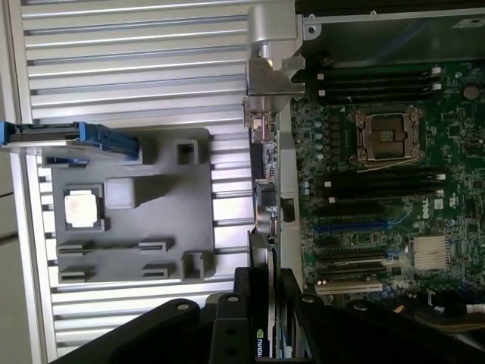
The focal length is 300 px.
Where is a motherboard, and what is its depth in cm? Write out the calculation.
Pixel: (389, 138)
Edge pixels: (386, 66), (397, 295)
Apparent size = sqrt((397 - 386)^2 + (295 - 66)^2) = 229 px
True size ≈ 30.4 cm
Depth = focal length * true size / apparent size = 300 * 30.4 / 229 = 39.8 cm
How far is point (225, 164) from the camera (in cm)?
41.3
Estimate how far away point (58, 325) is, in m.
0.425
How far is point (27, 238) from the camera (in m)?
0.417
